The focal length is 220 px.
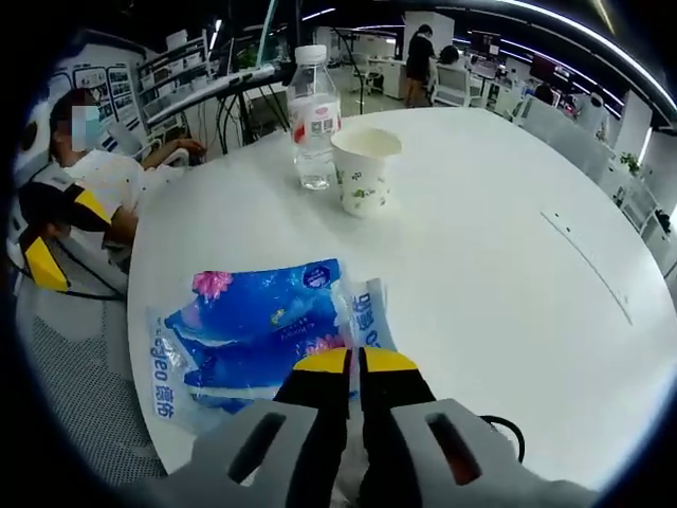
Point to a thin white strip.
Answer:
(587, 265)

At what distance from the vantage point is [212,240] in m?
0.223

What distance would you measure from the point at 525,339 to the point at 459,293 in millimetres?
84

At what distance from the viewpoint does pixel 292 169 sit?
0.309m

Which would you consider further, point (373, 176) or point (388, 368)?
point (373, 176)

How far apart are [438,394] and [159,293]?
0.927ft

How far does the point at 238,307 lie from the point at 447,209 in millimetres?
246

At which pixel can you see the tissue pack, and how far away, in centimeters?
(259, 328), 13.9 centimeters

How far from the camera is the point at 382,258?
20.6 cm

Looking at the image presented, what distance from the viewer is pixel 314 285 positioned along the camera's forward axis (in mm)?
157

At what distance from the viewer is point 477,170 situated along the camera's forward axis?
31.9 centimetres

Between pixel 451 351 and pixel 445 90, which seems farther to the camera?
pixel 445 90

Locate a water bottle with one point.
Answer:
(314, 111)

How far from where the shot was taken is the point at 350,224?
0.234 meters

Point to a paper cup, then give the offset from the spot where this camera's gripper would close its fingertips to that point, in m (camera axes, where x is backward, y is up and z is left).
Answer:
(366, 169), offset (-0.058, 0.123, -0.004)

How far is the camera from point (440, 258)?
8.09 inches

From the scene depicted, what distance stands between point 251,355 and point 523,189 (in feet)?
1.455

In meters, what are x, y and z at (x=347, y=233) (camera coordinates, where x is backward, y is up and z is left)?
(-0.227, 0.015, 0.001)

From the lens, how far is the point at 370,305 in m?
0.154

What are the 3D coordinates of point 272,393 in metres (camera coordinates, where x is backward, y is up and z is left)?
(-0.117, -0.094, 0.049)

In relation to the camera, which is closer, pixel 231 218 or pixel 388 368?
pixel 388 368

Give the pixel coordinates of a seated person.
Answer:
(95,169)
